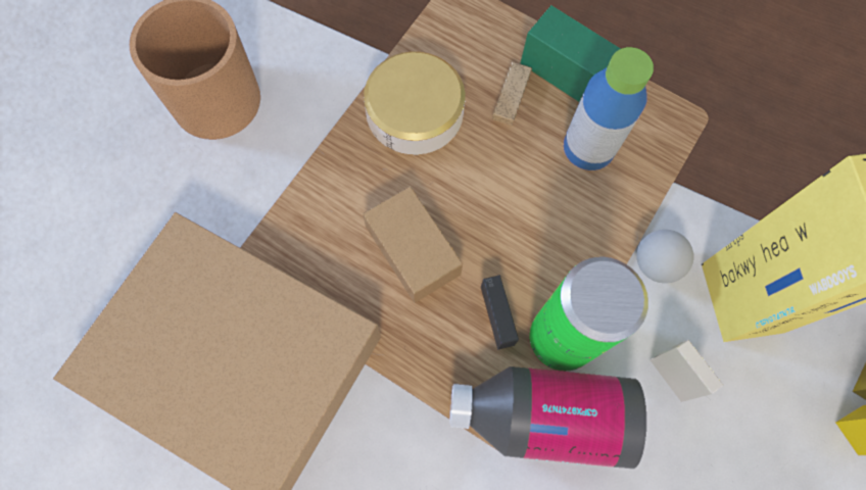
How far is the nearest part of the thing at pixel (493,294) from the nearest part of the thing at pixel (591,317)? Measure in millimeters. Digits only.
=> 12
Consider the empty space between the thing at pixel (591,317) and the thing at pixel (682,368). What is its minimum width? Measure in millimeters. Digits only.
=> 44
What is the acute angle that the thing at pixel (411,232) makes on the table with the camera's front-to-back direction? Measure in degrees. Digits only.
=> 36
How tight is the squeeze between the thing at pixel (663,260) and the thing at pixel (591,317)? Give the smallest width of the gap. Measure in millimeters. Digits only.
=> 54
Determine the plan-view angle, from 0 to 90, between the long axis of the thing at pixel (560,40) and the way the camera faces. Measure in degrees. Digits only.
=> 56
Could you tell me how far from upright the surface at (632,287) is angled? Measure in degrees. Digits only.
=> 90
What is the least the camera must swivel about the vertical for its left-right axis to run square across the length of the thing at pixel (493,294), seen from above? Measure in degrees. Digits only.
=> 17
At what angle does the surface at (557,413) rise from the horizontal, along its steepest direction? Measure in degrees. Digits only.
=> 3
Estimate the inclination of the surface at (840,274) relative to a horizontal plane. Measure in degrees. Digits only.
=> 90
